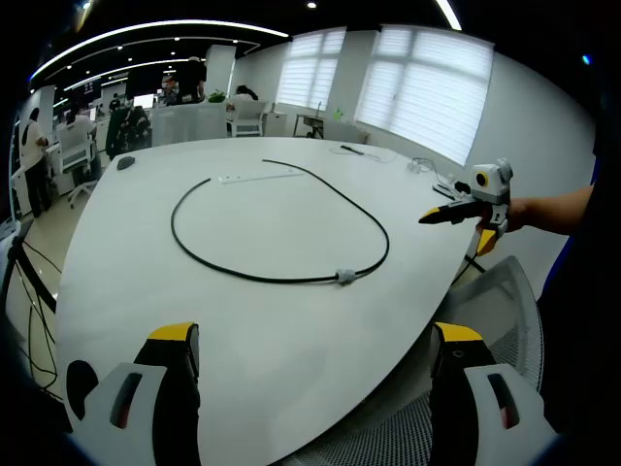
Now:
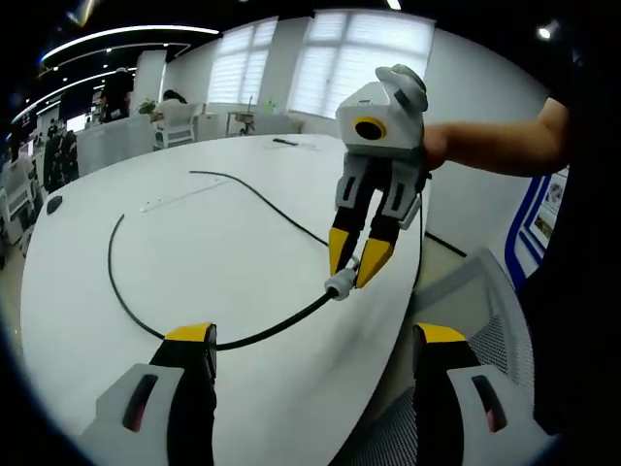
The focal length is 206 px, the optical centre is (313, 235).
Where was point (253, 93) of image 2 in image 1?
[322, 99]
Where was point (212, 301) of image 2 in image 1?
[280, 259]
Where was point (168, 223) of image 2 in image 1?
[245, 196]
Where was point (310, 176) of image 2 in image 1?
[373, 183]
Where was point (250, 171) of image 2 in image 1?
[320, 169]
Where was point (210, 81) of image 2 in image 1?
[279, 81]
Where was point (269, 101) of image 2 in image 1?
[337, 109]
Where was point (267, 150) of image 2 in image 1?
[335, 154]
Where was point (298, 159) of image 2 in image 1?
[366, 167]
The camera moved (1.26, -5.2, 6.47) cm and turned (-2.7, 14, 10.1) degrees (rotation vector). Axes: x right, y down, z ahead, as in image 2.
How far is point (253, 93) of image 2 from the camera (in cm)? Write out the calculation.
Same point in image 1: (322, 99)
Lens distortion: too large to triangulate
Estimated depth ≈ 287.5 cm
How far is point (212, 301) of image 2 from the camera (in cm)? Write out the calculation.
Same point in image 1: (280, 259)
Lens distortion: too large to triangulate
Estimated depth ≈ 25.6 cm
